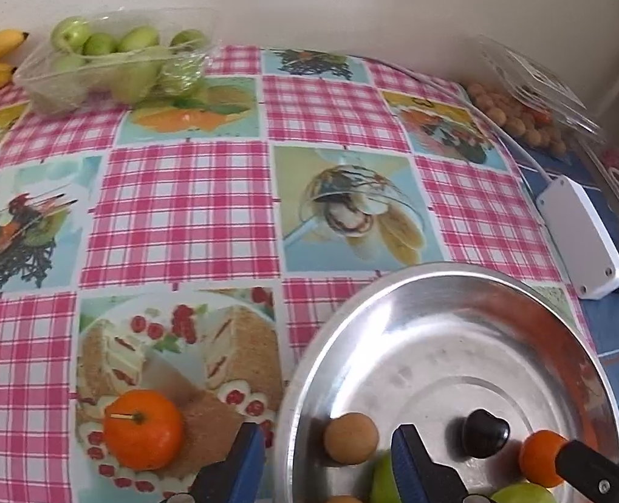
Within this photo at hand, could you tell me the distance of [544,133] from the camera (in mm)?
405

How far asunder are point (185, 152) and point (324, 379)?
0.641 feet

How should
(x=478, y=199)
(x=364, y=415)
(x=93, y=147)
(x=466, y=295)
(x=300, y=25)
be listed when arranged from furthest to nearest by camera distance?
(x=300, y=25)
(x=478, y=199)
(x=93, y=147)
(x=466, y=295)
(x=364, y=415)

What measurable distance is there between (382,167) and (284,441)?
0.738 ft

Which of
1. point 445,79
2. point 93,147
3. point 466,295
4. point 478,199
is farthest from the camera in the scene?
point 445,79

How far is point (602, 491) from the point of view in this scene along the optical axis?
88 mm

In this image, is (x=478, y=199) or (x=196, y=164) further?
(x=478, y=199)

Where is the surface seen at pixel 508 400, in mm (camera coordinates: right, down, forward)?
(128, 89, 199)

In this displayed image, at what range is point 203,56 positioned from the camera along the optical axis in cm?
27.8

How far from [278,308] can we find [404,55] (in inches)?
15.17

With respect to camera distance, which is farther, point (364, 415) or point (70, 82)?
point (70, 82)

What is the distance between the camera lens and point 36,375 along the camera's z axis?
0.16 metres

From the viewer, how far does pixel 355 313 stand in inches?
6.92

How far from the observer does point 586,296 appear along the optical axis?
26.2 centimetres

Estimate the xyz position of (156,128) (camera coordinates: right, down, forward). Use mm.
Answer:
(-122, -105, 276)

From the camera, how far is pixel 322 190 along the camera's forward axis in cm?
26.5

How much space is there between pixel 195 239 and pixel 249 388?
0.323 feet

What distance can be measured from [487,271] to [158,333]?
0.19 metres

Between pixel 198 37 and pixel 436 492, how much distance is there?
397mm

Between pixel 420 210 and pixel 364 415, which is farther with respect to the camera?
pixel 420 210

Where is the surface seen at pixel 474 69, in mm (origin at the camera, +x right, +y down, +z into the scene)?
(215, -261, 432)

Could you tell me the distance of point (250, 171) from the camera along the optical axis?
264mm

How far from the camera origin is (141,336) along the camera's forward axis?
181mm
